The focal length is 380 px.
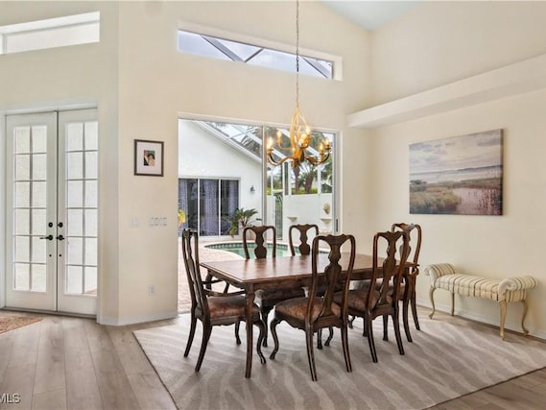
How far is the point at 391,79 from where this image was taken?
5596 millimetres

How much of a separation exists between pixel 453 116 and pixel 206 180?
3.33 metres

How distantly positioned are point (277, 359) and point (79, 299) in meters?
2.62

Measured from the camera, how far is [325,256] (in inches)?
180

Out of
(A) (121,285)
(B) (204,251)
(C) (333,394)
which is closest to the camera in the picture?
(C) (333,394)

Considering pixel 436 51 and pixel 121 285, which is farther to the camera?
pixel 436 51

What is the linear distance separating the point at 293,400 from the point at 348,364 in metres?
0.66

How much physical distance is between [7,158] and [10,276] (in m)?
1.45

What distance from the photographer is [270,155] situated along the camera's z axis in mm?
3526

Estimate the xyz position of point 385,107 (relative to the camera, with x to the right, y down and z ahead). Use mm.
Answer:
(1473, -1289, 5112)

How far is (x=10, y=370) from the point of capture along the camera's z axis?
2.95 metres

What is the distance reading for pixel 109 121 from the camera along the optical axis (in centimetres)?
418

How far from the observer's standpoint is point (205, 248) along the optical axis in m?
6.49

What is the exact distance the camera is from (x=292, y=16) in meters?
5.30

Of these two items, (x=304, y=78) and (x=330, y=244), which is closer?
(x=330, y=244)

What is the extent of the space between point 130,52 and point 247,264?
268 cm

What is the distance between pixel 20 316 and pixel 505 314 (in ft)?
17.1

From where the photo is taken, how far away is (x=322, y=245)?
574cm

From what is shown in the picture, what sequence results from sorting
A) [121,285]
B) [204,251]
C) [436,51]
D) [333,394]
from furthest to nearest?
[204,251], [436,51], [121,285], [333,394]

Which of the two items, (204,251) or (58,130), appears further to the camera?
(204,251)

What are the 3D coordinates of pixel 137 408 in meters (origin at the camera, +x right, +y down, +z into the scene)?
(-0.87, 1.30, 2.43)

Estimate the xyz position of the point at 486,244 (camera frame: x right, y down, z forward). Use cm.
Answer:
(240, 44, 439)

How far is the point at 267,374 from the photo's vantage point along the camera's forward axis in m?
2.93
